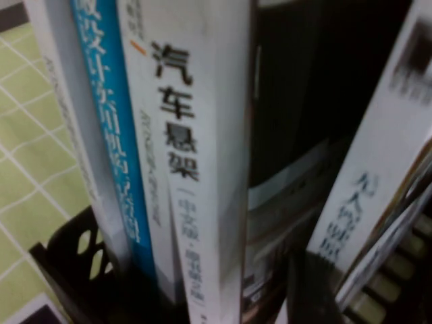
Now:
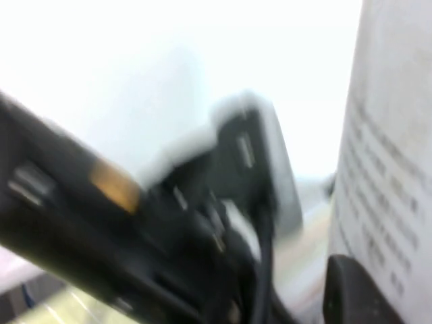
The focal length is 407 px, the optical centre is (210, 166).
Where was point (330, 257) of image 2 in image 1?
on the gripper
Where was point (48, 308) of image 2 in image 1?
out of view
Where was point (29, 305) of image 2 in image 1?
out of view
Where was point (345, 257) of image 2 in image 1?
on the gripper
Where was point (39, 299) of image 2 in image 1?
out of view
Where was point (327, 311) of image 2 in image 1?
on the gripper
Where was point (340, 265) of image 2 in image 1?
on the gripper
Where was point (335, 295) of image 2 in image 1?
on the gripper
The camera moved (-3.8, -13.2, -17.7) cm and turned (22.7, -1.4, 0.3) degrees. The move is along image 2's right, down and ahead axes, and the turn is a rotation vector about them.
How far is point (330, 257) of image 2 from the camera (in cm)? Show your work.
Match in image 1: it moves with the camera, so can't triangulate
Depth ≈ 11.1 cm
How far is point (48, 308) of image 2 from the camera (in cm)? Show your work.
Match in image 1: out of view, so can't triangulate
Depth ≈ 60.8 cm
